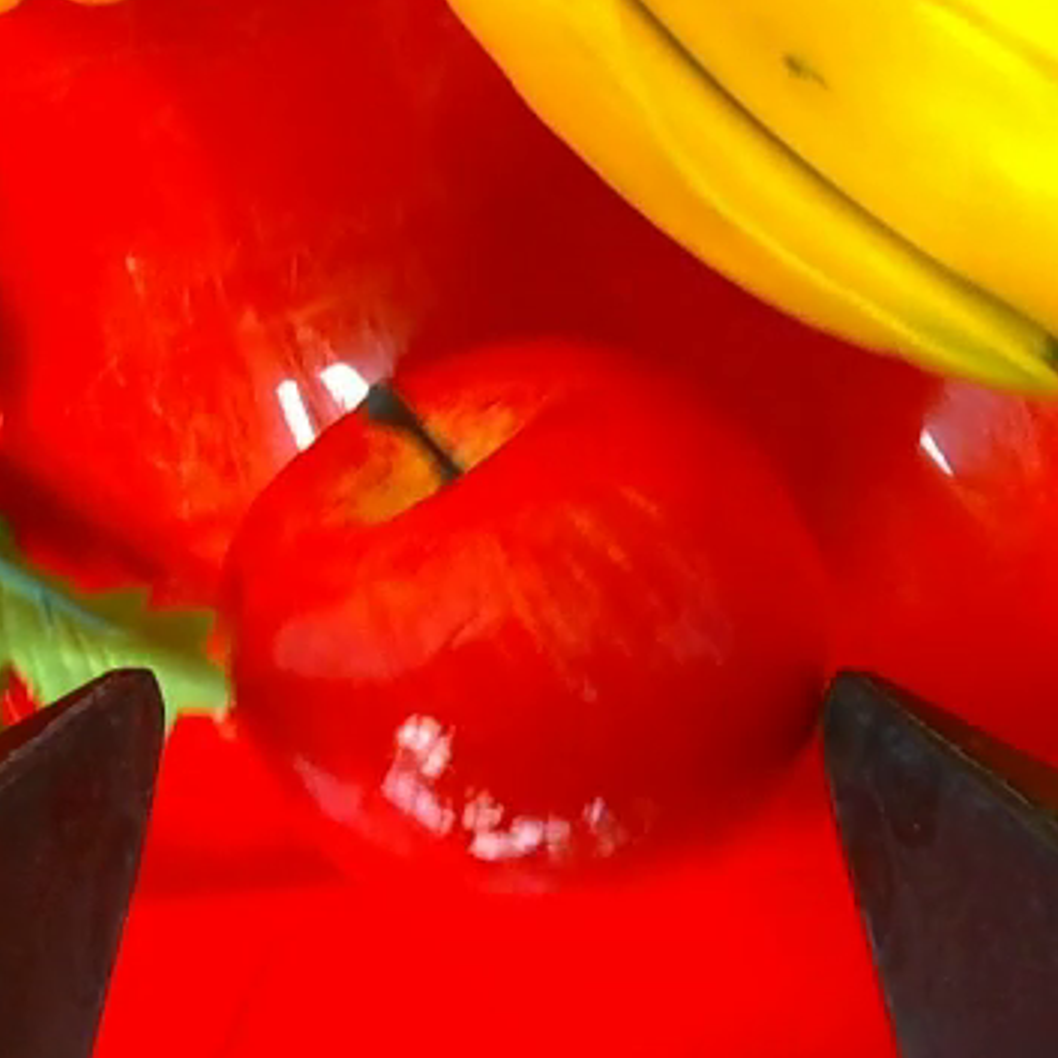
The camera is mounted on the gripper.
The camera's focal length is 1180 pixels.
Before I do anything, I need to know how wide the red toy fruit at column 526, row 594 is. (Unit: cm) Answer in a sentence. The breadth of the red toy fruit at column 526, row 594 is about 7.5 centimeters.
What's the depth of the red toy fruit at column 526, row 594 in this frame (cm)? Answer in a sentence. The distance between the lens and the red toy fruit at column 526, row 594 is 13.5 centimeters.
